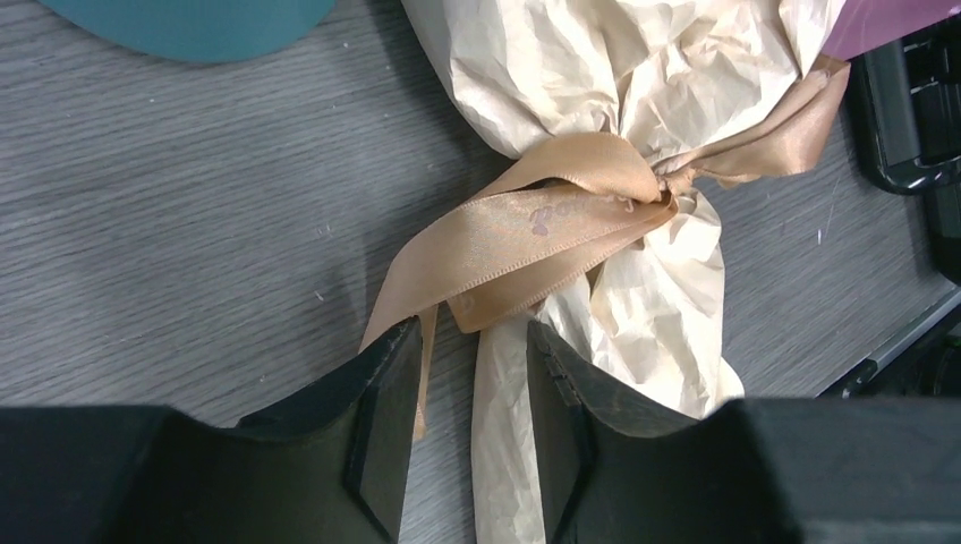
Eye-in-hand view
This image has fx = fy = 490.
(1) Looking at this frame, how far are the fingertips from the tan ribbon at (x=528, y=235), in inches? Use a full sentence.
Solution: The distance from the fingertips to the tan ribbon at (x=528, y=235) is 1.4 inches.
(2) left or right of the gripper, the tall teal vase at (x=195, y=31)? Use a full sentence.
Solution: The lateral correction needed for the tall teal vase at (x=195, y=31) is to the left.
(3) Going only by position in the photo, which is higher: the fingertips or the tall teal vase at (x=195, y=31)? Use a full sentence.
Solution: In the photo, the tall teal vase at (x=195, y=31) appears higher than the fingertips.
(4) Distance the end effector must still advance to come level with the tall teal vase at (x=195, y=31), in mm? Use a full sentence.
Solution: Only counting the approach direction, the tall teal vase at (x=195, y=31) is forward of the fingertip plane by 56 millimeters.
